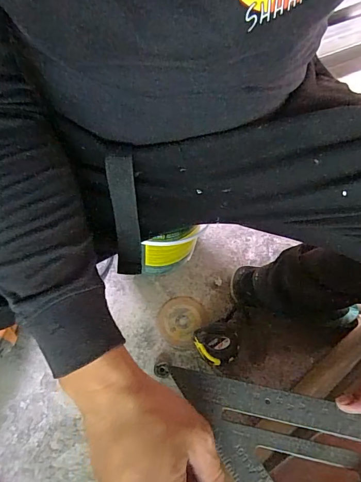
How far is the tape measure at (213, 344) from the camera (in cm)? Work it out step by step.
Edge pixels: (194, 345), (239, 345)
True size: about 8.0 cm
Size in pixels = 239 - 194 = 45 px
Focal length: about 370 px
Depth = focal length * true size / size in pixels = 370 * 8.0 / 45 = 65.8 cm
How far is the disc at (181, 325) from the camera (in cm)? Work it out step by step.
Edge pixels: (179, 296), (179, 348)
True size: about 9.9 cm
Size in pixels = 348 - 296 = 52 px
Depth = focal length * true size / size in pixels = 370 * 9.9 / 52 = 70.4 cm
